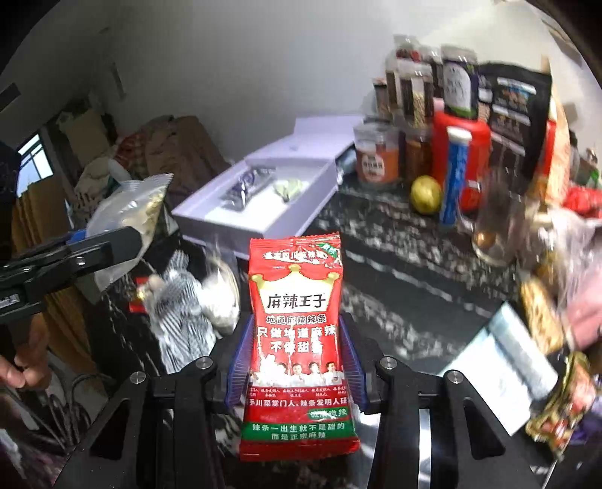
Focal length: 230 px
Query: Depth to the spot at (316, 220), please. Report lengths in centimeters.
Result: 36.3 centimeters
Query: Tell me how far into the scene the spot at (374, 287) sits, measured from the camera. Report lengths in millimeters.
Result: 253 millimeters
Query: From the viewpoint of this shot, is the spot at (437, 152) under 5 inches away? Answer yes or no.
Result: no
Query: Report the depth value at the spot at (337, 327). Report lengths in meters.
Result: 0.112 meters
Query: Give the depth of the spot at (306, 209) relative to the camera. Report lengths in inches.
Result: 13.7 inches
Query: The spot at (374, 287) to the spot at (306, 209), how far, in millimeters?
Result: 160 millimeters
